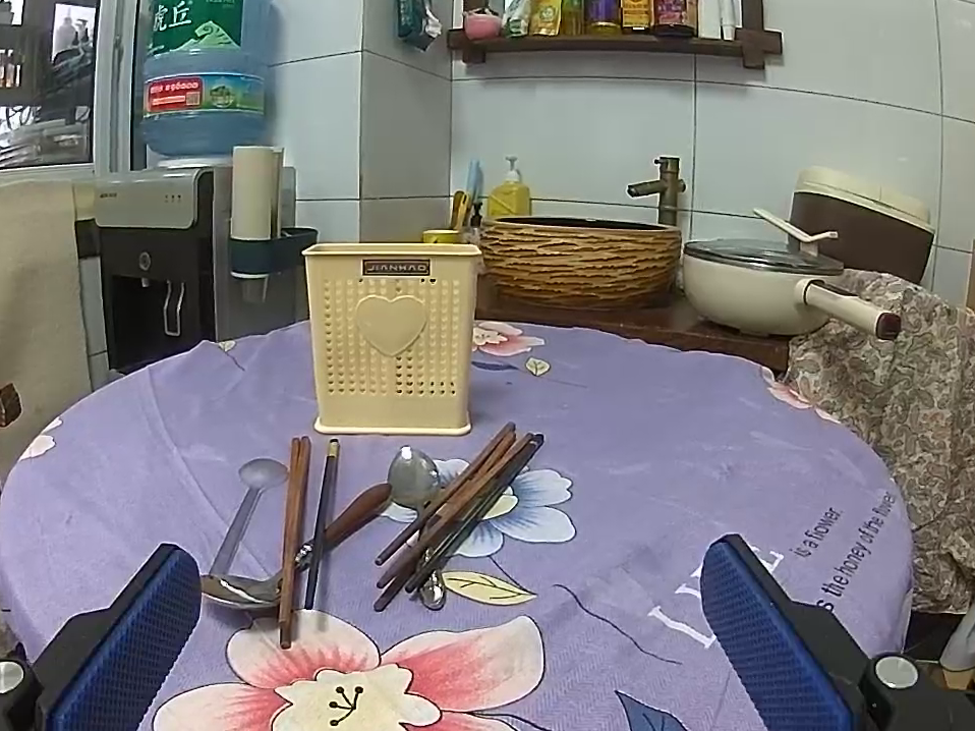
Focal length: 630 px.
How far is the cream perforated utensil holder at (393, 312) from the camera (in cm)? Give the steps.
Real size ≈ 13.0 cm
Edge pixels: (311, 339), (471, 339)
Apparent size = 471 - 311 = 160 px
Distance = focal length · real size / apparent size = 630 · 13.0 / 160 = 51.2 cm
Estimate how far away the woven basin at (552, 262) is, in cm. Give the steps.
Real size ≈ 14.8 cm
Edge pixels: (577, 307), (582, 219)
Apparent size = √((582 - 577)² + (307 - 219)²) = 88 px
Distance = focal length · real size / apparent size = 630 · 14.8 / 88 = 106.0 cm
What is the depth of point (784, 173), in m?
1.187
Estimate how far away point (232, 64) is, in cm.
102.8
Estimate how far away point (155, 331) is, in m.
1.149
